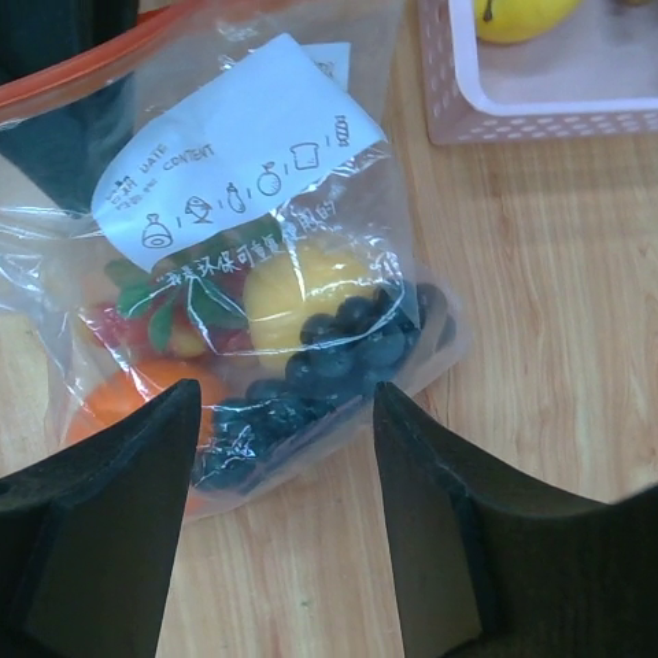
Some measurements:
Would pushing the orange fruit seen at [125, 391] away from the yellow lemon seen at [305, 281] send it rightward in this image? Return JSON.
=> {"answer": "no"}
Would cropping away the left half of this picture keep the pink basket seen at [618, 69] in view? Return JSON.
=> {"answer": "yes"}
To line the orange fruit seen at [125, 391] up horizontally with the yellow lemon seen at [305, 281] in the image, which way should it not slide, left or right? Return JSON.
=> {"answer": "left"}
